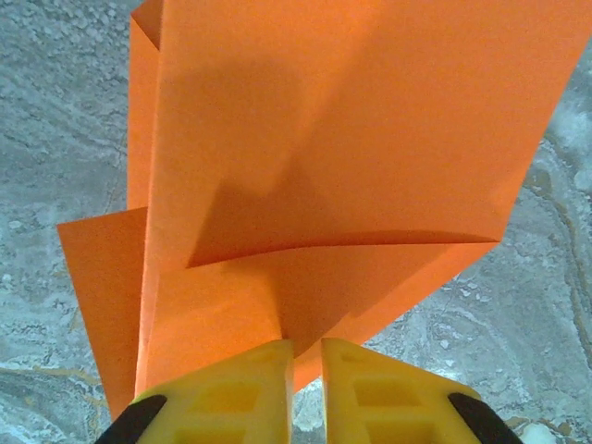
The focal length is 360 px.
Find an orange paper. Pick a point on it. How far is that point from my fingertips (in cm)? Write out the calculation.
Where the fingertips would meet: pixel (305, 359), depth ≈ 9.3 cm
Orange paper: pixel (331, 154), depth ≈ 8.2 cm
Forward = object depth - fingertip depth = 8.2 - 9.3 = -1.1 cm
Right of the fingertips ≈ 0.6 cm
Down from the fingertips ≈ -5.0 cm
Straight-line distance = sqrt(forward^2 + right^2 + down^2) = sqrt((-1.1)^2 + 0.6^2 + (-5.0)^2) = 5.2 cm
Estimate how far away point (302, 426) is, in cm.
11.1
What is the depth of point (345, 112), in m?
0.080
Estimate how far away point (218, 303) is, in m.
0.082
